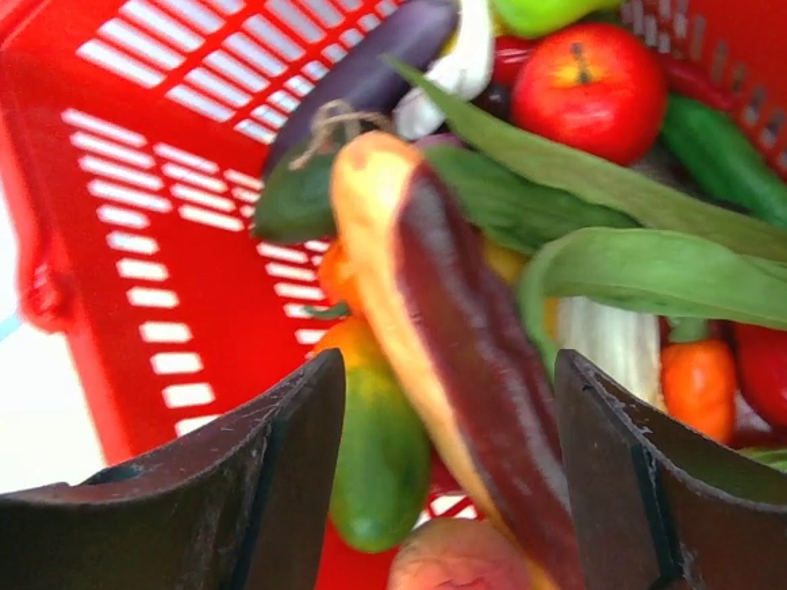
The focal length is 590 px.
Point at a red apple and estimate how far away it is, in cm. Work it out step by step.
Position in the image: (590, 91)
Edge pixels: (526, 62), (665, 111)
Span in pixels = √((665 − 526)² + (111 − 62)²) = 147 px
Actual span ≈ 7.4 cm
Distance from the camera = focal length × actual span ÷ span in pixels = 590 × 7.4 ÷ 147 = 29.7 cm
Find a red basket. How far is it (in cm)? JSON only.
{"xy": [152, 50], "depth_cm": 31.1}
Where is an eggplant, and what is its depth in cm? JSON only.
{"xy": [363, 83], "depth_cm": 34.6}
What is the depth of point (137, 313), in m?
0.255
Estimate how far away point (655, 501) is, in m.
0.074
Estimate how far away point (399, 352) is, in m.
0.268
